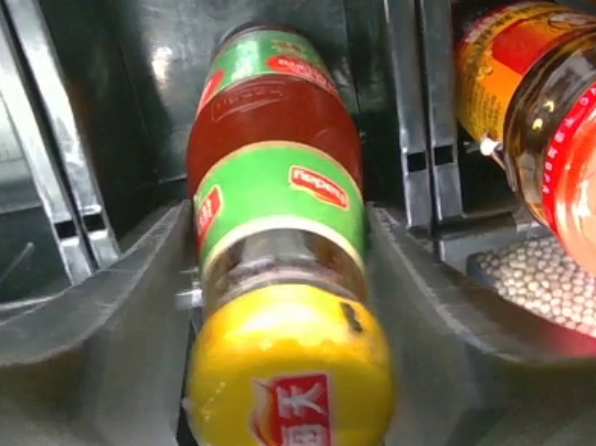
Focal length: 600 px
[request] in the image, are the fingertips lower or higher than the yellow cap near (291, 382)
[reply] higher
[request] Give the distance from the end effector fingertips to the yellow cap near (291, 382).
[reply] 0.059 m
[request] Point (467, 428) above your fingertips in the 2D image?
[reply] no
